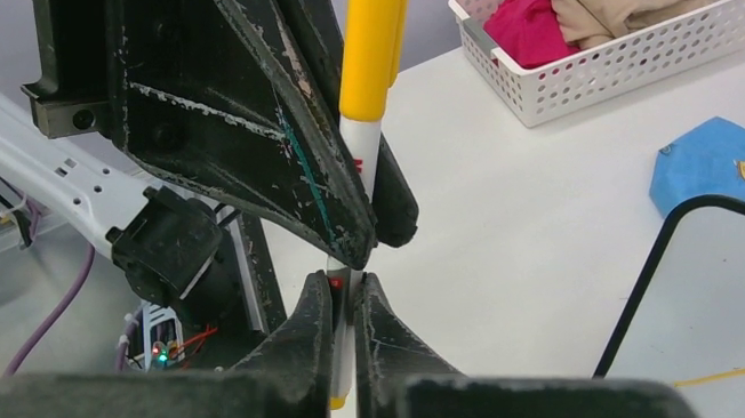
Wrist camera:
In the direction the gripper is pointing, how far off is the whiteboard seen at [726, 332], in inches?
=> About 1.2 inches along the axis.
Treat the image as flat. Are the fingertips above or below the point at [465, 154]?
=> In the image, the fingertips are below the point at [465, 154].
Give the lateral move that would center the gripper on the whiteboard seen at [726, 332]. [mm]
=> 187 millimetres right to line up with the whiteboard seen at [726, 332].
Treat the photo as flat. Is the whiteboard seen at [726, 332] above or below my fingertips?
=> In the photo, the whiteboard seen at [726, 332] is below the fingertips.
